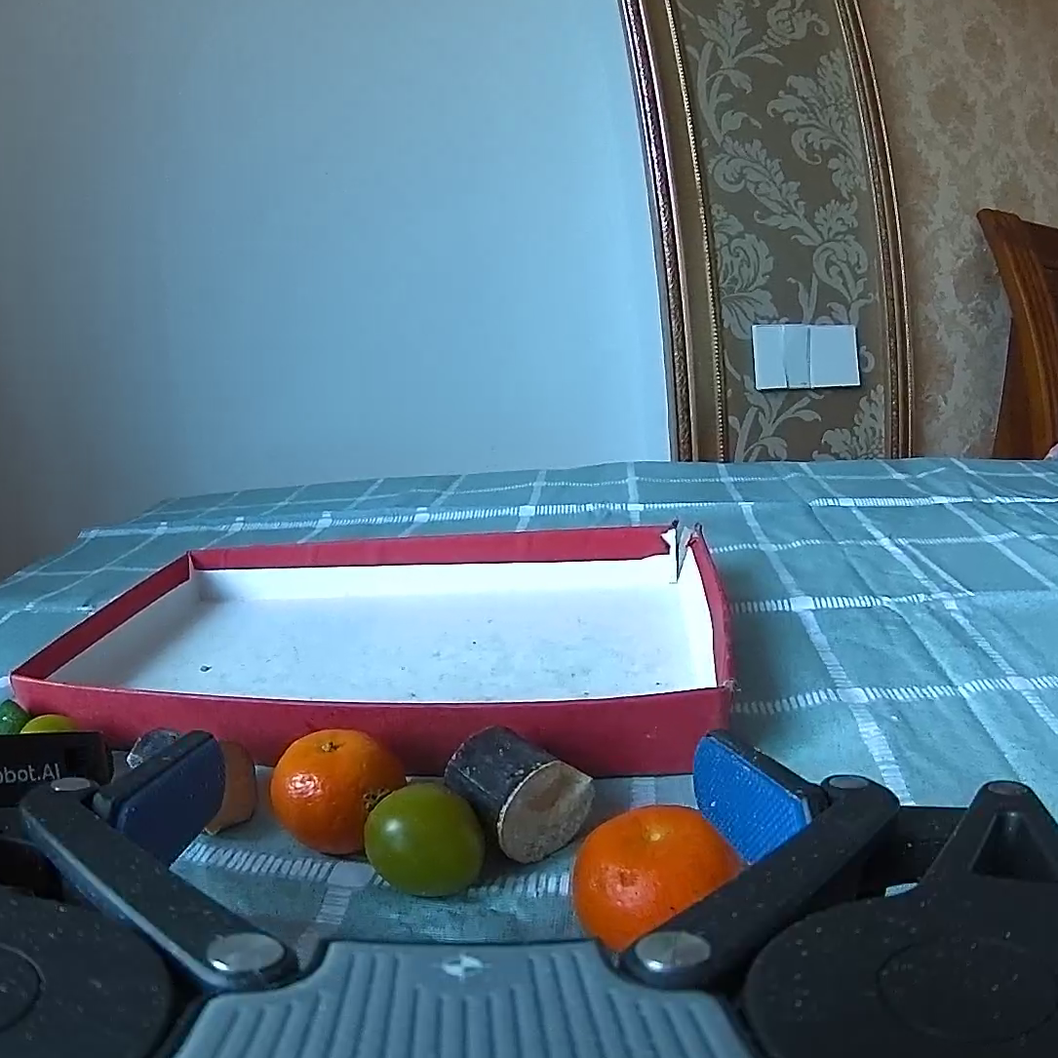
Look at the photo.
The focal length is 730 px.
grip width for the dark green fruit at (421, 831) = 34 mm
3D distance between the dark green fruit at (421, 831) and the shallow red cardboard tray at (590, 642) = 177 mm
